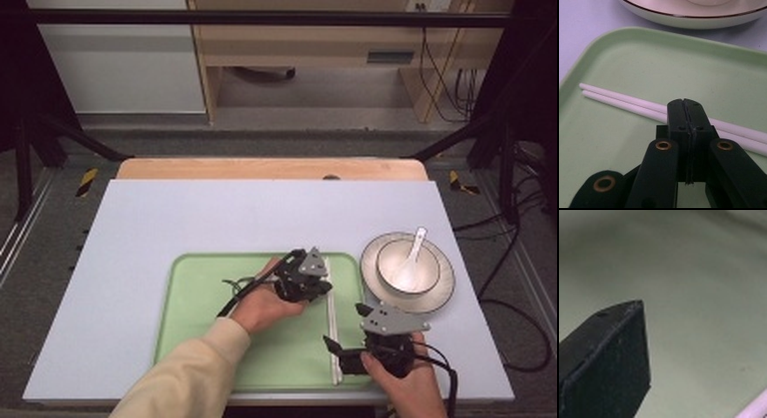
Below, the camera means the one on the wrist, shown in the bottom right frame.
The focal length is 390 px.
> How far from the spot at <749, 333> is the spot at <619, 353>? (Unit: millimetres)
approximately 89 millimetres
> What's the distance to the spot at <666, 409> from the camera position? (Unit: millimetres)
approximately 149 millimetres
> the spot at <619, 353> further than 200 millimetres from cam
no
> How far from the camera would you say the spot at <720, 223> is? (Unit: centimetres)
approximately 20.8 centimetres
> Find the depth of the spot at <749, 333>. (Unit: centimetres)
approximately 16.1 centimetres
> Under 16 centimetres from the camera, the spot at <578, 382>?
yes
